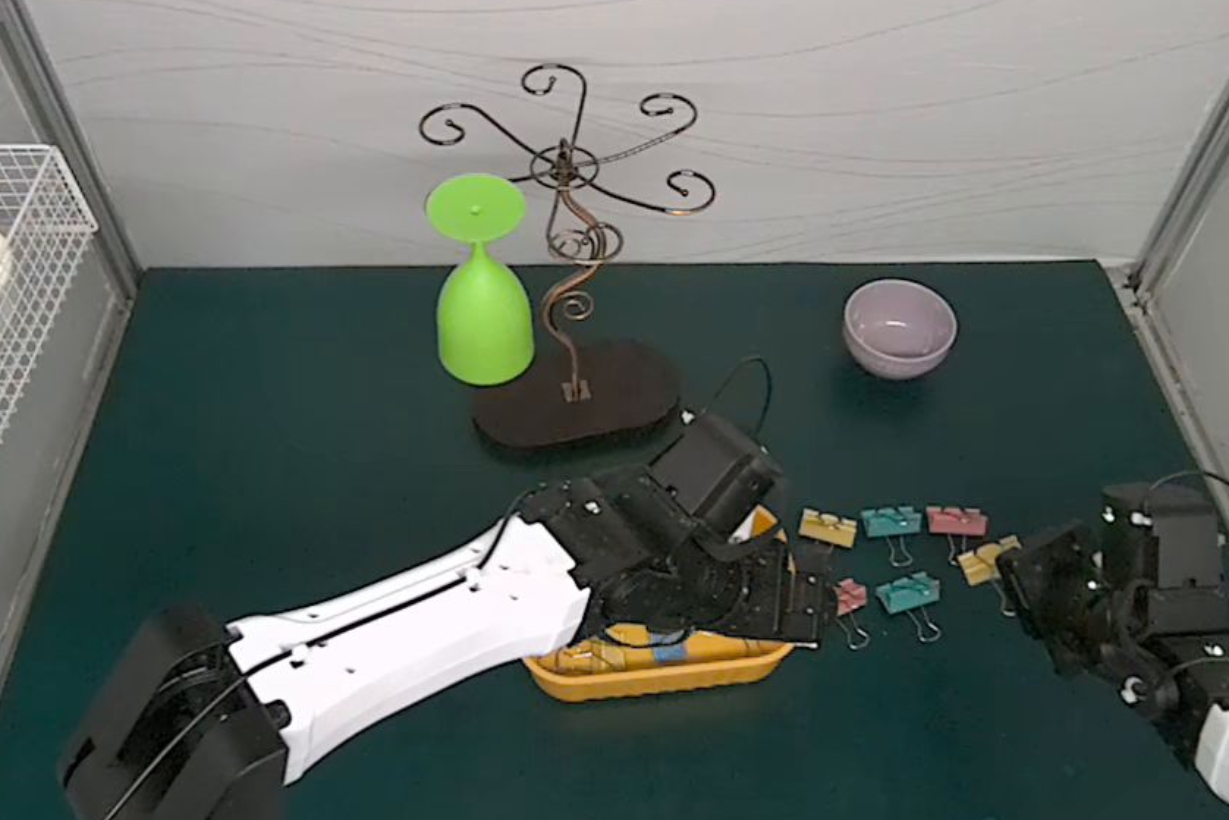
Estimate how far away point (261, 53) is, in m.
1.04
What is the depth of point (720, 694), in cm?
92.1
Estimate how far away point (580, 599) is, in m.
0.56
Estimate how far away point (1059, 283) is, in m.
1.24
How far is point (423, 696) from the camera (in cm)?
51.2
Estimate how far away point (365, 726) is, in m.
0.51
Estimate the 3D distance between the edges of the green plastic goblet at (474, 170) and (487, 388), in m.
0.19
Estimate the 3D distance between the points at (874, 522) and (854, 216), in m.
0.38
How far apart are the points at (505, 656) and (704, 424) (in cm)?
18.2
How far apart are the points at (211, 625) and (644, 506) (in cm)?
25.5
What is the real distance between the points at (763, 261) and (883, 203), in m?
0.15
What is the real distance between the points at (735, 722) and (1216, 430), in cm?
65.8
